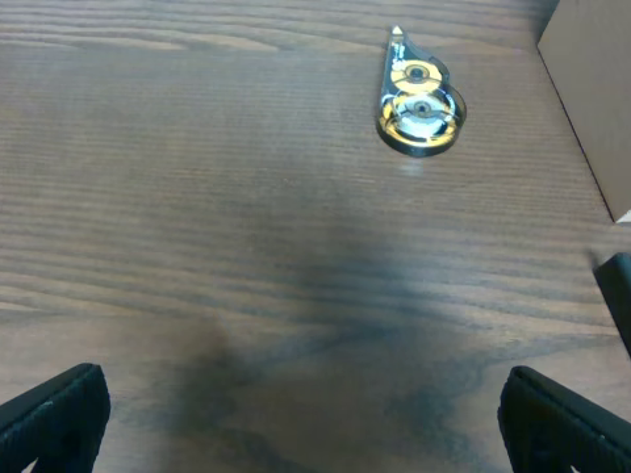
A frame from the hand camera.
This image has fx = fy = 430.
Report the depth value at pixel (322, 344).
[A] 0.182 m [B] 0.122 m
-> A
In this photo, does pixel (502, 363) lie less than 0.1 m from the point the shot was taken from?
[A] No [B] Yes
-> A
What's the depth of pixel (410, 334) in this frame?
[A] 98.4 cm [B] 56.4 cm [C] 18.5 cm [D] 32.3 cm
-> C
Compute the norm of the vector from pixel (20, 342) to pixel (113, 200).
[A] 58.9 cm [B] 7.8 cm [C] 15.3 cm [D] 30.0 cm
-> B
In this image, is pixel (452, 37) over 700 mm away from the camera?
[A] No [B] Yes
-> A
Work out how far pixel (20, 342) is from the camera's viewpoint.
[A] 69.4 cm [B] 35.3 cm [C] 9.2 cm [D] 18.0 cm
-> D
